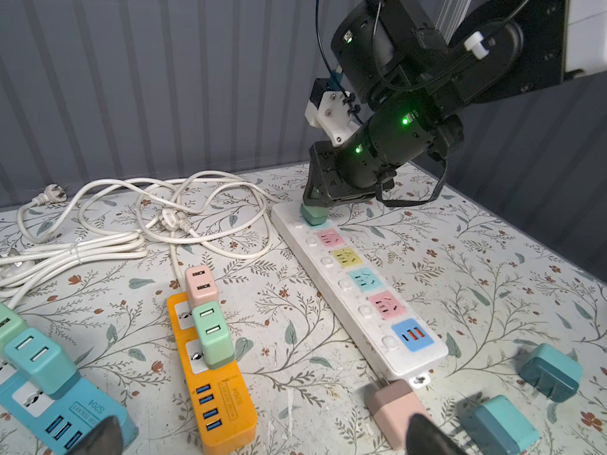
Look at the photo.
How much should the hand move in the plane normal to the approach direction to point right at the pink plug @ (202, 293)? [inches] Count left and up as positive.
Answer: [+2.2, -2.5]
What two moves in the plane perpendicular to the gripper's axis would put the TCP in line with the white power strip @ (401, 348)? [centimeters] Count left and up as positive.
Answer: [-14.2, -11.8]
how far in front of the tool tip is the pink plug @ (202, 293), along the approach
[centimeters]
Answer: 18.1
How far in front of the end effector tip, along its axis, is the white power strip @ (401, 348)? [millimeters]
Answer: 168
